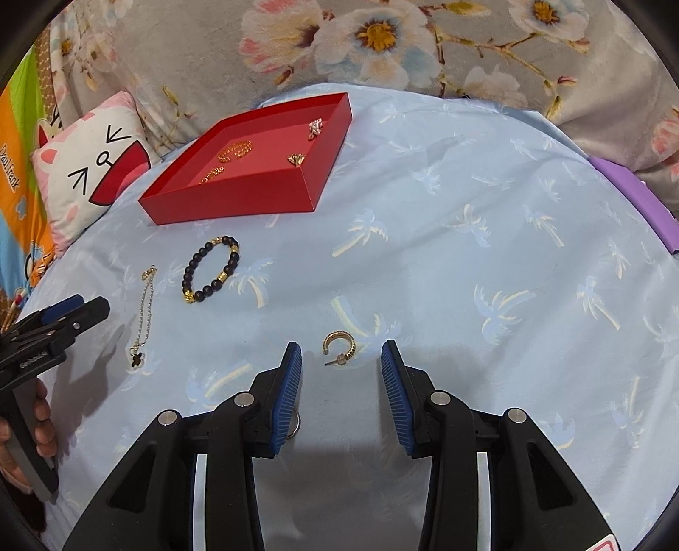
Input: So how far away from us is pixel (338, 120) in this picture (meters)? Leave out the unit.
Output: 0.289
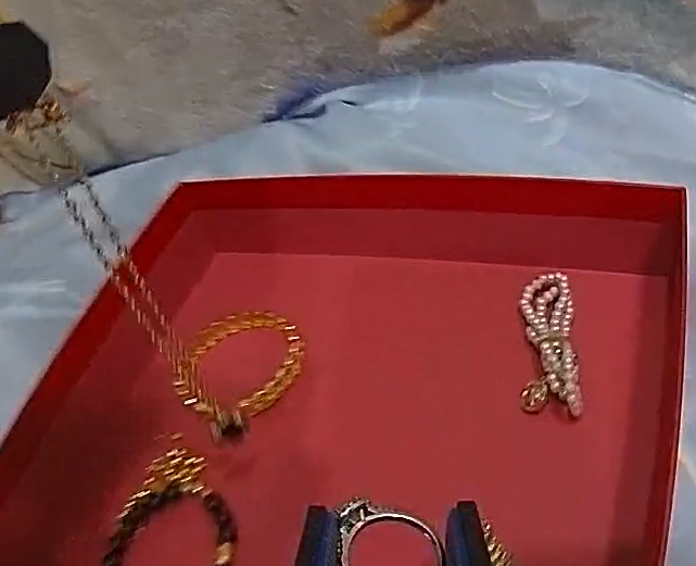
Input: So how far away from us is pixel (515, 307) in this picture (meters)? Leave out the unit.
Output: 0.278
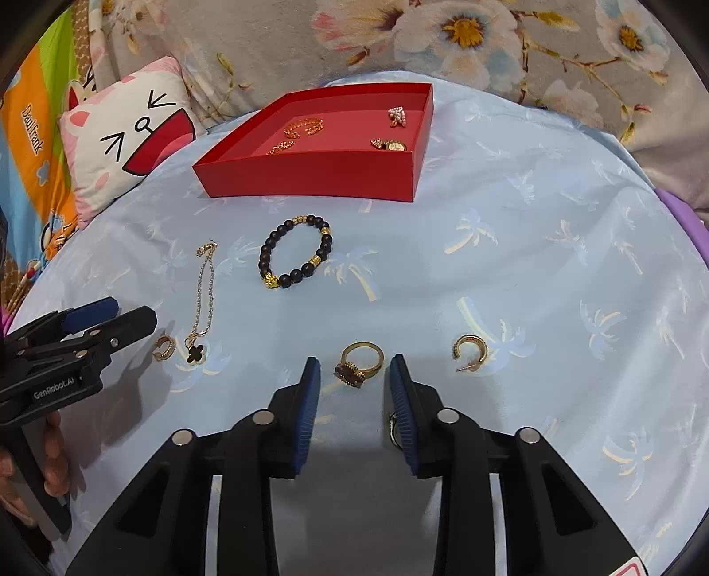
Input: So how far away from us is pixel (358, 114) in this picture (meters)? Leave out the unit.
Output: 0.353
